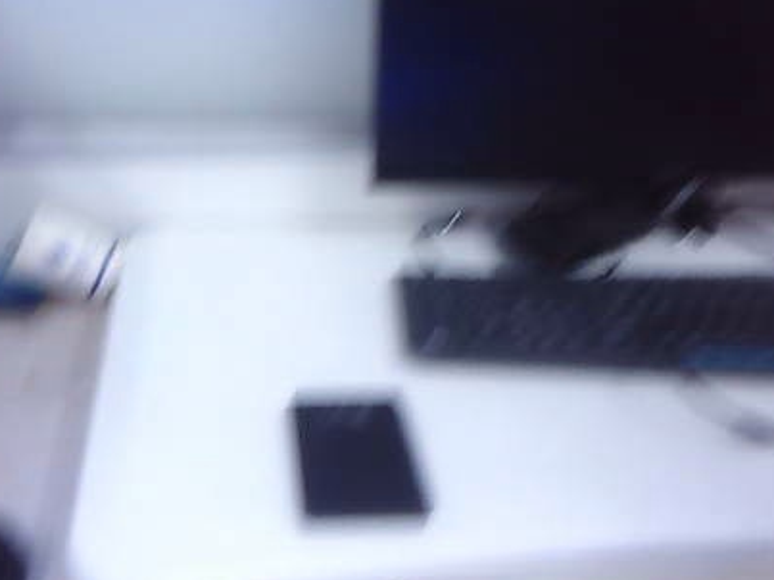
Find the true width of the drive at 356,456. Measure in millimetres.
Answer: 79
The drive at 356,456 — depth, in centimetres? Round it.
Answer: 58
